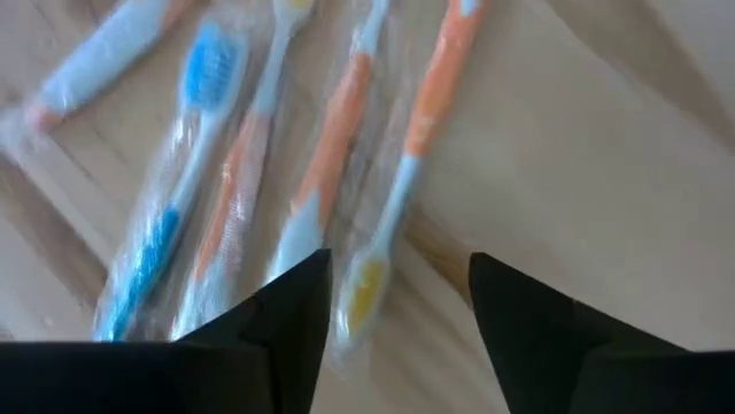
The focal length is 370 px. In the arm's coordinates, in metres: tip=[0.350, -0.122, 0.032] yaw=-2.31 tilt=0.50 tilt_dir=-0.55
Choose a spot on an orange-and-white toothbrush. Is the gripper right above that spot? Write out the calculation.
Orange-and-white toothbrush: at (369, 274)
Spot straight below the gripper: (405, 273)
Offset right in the picture ≈ -0.012 m
Offset up in the picture ≈ 0.000 m
Picture right, in the arm's axes = (cos(yaw), sin(yaw)) = (cos(-2.31), sin(-2.31)) = (-0.674, -0.739)
Picture up, in the arm's axes = (-sin(yaw), cos(yaw)) = (0.739, -0.674)
Move = offset right * picture right + offset up * picture up = -0.012 * (-0.674, -0.739) + 0.000 * (0.739, -0.674) = (0.008, 0.009) m
Goal = tip + move = (0.350, -0.122) + (0.008, 0.009) = (0.358, -0.113) m
Distance to move = sqrt(0.008^2 + 0.009^2) = 0.012 m
Lined up (within 0.02 m)? 0.012 < 0.02, so yes
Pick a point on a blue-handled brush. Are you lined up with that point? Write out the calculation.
Blue-handled brush: at (213, 76)
Spot straight below the gripper: (405, 273)
Offset right in the picture ≈ -0.066 m
Offset up in the picture ≈ 0.068 m
Picture right, in the arm's axes = (cos(yaw), sin(yaw)) = (cos(-2.31), sin(-2.31)) = (-0.674, -0.739)
Picture up, in the arm's axes = (-sin(yaw), cos(yaw)) = (0.739, -0.674)
Move = offset right * picture right + offset up * picture up = -0.066 * (-0.674, -0.739) + 0.068 * (0.739, -0.674) = (0.095, 0.003) m
Goal = tip + move = (0.350, -0.122) + (0.095, 0.003) = (0.445, -0.119) m
Distance to move = sqrt(0.095^2 + 0.003^2) = 0.095 m
Lined up (within 0.02 m)? 0.095 >= 0.02, so no
